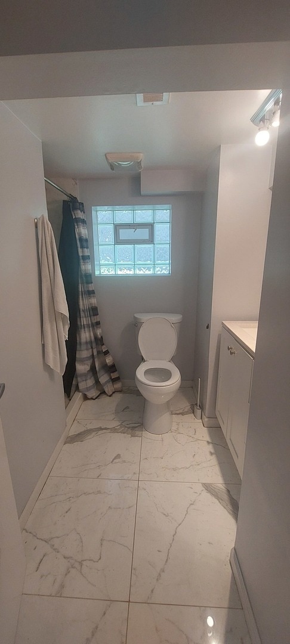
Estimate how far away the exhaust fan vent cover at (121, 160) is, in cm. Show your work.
Edge pixels: (105, 159), (143, 159)
Actual size ~ 25.1 cm
Apparent size = 143 - 105 = 38 px
Focal length ~ 260 px
Distance = focal length * actual size / apparent size = 260 * 25.1 / 38 = 171.7 cm
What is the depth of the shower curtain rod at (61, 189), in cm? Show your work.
Edge pixels: (44, 181), (77, 185)
Actual size ~ 24.5 cm
Apparent size = sqrt((77 - 44)**2 + (185 - 181)**2) = 33 px
Distance = focal length * actual size / apparent size = 260 * 24.5 / 33 = 193.0 cm
